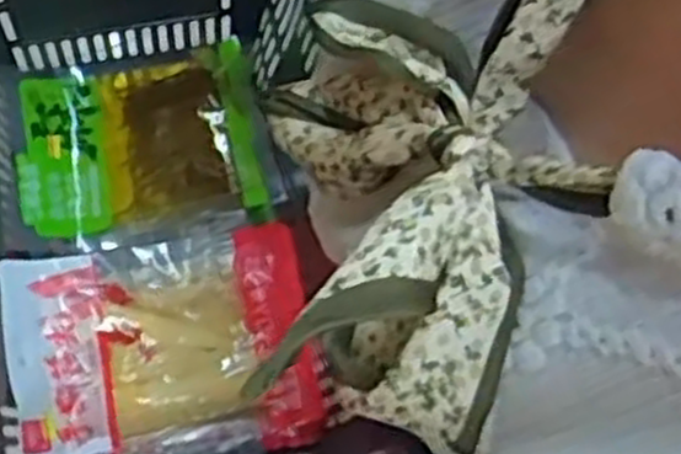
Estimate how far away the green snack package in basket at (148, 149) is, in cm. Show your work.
Endpoints: (15, 177), (265, 128)
True size ≈ 22.5 cm
Size in the image = sqrt((265 - 15)^2 + (177 - 128)^2) = 255 px
Focal length ≈ 980 px
Depth = focal length * true size / size in the image = 980 * 22.5 / 255 = 86.5 cm
